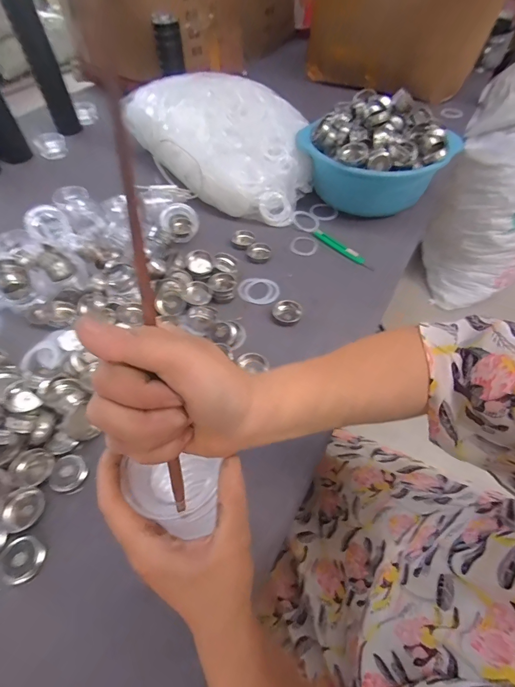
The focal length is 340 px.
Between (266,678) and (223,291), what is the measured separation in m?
0.466

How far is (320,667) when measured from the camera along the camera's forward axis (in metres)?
0.386

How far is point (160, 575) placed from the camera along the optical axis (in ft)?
0.641

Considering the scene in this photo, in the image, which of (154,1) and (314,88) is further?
(314,88)

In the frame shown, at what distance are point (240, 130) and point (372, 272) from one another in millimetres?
398

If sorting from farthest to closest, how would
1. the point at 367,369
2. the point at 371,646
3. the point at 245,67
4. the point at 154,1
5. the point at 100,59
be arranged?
the point at 245,67 > the point at 100,59 > the point at 154,1 > the point at 371,646 > the point at 367,369

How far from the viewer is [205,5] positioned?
95.4cm

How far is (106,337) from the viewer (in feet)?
0.495

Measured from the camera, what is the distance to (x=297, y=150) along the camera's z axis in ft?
2.261

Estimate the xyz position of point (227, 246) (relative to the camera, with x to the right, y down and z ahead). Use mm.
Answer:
(-59, -189, 663)

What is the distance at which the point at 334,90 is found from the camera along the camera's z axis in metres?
1.181

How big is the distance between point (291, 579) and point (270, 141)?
0.781m

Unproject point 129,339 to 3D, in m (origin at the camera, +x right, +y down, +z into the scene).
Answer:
(-0.058, -0.002, 0.152)

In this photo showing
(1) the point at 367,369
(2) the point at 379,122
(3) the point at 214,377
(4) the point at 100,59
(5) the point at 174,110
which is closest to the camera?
(3) the point at 214,377

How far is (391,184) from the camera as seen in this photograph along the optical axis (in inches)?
24.16

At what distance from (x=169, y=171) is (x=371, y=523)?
77.6 centimetres

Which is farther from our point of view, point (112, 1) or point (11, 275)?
point (112, 1)

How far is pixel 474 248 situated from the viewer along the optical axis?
4.402 feet

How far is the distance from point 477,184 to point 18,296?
4.454ft

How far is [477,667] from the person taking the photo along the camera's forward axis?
0.206m

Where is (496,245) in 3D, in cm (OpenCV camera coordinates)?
(93.0, -38.0, 131.6)

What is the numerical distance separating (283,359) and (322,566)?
29.2 cm

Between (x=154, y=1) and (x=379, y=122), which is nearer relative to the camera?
(x=379, y=122)
